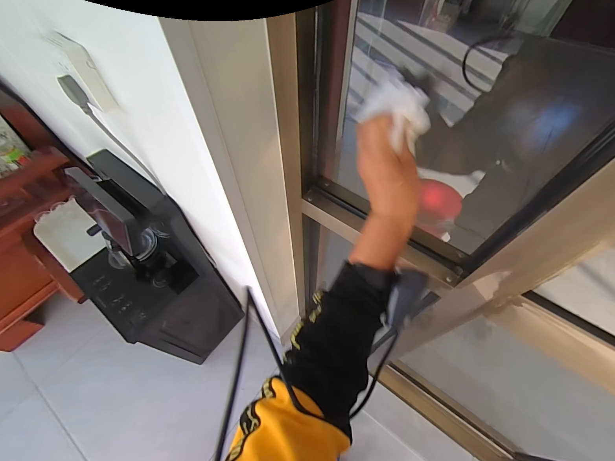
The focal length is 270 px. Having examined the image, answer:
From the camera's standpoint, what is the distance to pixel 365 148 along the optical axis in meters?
0.31

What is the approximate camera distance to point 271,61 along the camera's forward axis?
0.34 metres

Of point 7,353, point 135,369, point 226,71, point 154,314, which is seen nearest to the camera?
point 226,71

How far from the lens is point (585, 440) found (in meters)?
0.98

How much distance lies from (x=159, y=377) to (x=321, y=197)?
169.6cm

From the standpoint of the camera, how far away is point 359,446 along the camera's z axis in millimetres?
1111

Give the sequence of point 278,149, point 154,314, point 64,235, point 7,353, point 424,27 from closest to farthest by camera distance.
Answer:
point 278,149 → point 154,314 → point 64,235 → point 7,353 → point 424,27

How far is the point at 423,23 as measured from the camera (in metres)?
2.10

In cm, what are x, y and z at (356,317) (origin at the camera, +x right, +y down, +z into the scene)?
(5.6, 9.9, 30.5)

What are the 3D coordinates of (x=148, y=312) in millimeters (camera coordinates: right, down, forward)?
(-482, 248, 815)

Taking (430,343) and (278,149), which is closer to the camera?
(278,149)

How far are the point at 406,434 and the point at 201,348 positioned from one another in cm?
91.4

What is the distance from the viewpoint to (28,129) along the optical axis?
111.9 cm

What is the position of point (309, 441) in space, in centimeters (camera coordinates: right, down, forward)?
(0.2, 16.9, 21.6)

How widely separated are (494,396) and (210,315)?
125.3 cm

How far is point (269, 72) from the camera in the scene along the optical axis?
1.139 ft

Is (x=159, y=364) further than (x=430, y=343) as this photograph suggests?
Yes

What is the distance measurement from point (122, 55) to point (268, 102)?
0.773ft

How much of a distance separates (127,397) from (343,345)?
5.584ft

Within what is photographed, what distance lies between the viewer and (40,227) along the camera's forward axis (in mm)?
1048

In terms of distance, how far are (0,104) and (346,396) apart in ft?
5.25

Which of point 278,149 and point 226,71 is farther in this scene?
point 278,149

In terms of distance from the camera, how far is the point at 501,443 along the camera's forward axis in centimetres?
104.1
